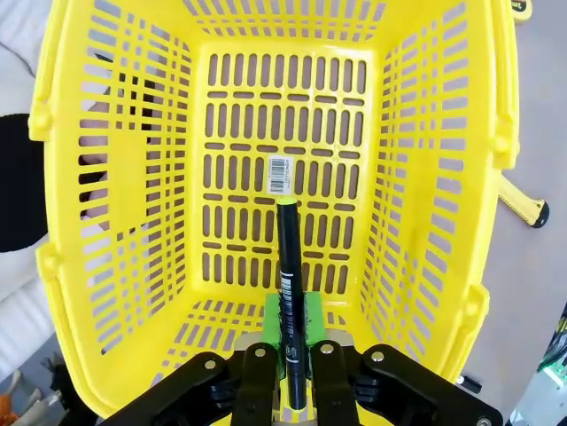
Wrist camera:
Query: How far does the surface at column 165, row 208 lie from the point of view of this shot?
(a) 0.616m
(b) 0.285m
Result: (b) 0.285m
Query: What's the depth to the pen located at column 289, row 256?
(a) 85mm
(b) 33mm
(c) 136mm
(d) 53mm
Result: (c) 136mm
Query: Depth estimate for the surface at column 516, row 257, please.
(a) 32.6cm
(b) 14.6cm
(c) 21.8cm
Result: (a) 32.6cm
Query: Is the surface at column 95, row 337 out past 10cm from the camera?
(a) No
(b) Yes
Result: (b) Yes
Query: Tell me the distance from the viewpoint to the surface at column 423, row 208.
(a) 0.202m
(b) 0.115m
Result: (a) 0.202m
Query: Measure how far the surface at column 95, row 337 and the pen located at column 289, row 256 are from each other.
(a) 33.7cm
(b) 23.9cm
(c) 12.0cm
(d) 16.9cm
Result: (d) 16.9cm
